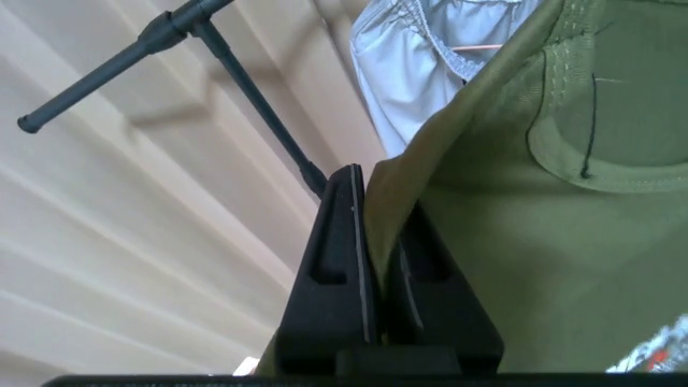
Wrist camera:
Where along the depth axis is pixel <71, 29>, counting from the camera? Roughly is fine. about 50cm
Tell me how far into the scene pixel <96, 33> sits, measured from the camera. Roughly is fine. about 50cm
Where along the depth axis is pixel <103, 300>, counting from the camera? Roughly is fine. about 88cm
Depth estimate for pixel <135, 200>, please. Roughly is fine. about 71cm
Which one is more in the foreground, pixel <174, 148> or pixel <141, 68>? pixel <141, 68>
Give the depth of pixel <305, 74> relative to the camera. Roughly is fine. about 62cm
Now find how far pixel <305, 74> is from pixel <96, 33>. Roughly is fine. about 32cm
